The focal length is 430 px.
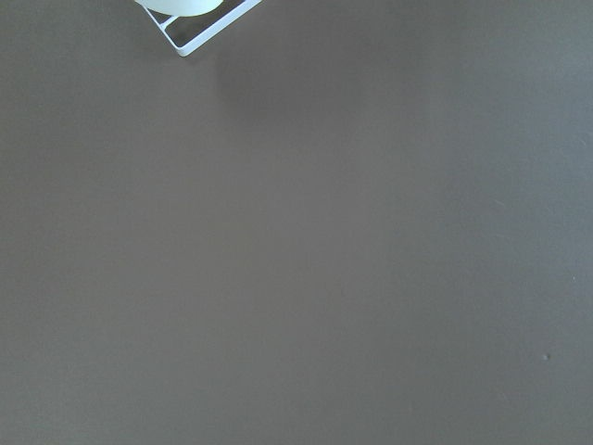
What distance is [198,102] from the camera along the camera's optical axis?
1.161ft

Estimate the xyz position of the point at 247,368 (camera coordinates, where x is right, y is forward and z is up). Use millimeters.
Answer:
(-39, 342, -114)

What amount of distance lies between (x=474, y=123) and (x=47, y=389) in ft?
1.322

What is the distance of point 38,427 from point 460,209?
0.374 meters

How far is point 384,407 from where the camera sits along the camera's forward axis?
338 millimetres

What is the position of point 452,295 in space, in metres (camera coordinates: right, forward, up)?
(0.126, 0.349, -0.057)

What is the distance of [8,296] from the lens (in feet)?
1.129

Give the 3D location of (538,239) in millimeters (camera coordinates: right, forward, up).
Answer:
(191, 340, -12)

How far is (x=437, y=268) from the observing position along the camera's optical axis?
0.351m

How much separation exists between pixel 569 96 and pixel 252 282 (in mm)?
295

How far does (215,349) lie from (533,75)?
341 millimetres

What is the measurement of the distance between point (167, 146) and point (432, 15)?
246 mm

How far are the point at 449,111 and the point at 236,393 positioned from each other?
0.286m

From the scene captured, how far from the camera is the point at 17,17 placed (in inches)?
13.94

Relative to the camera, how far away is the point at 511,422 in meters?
0.334

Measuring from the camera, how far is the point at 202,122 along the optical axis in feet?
1.159

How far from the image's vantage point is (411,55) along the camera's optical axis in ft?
1.178

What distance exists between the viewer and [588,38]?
348 millimetres
